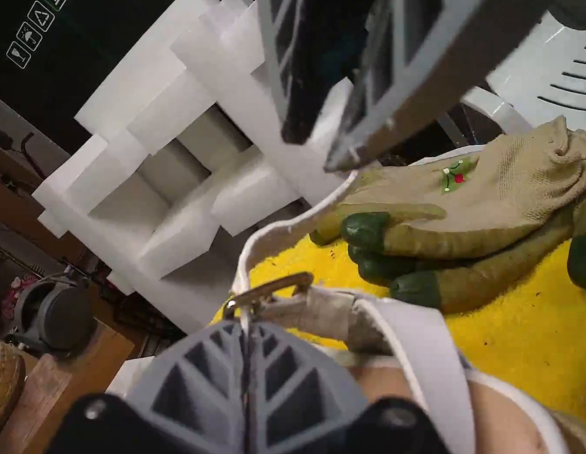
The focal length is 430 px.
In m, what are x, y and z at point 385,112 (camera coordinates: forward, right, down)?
(0.080, 0.018, -0.022)

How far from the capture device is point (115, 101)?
3.513 feet

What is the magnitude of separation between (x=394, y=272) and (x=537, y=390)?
0.080m

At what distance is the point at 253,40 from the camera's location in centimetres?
71.7

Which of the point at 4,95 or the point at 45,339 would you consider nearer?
the point at 45,339

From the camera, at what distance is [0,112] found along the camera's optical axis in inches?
104.93

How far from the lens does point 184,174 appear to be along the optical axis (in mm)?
1203

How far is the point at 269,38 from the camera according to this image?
0.099m

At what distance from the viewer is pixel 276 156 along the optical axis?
837 millimetres

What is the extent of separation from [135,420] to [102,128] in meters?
1.223

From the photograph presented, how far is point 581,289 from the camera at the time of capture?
19.1 centimetres

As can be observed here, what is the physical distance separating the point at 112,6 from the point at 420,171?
104.2 centimetres

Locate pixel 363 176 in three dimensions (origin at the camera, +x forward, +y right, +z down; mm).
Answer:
(327, 55, -39)

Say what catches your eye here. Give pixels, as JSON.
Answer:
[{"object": "loose white strap", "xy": [287, 225]}]

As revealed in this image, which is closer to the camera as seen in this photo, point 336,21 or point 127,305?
point 336,21

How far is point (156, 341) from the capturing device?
1.875m

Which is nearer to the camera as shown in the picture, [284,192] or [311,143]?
[311,143]

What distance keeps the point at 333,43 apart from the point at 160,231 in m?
1.096
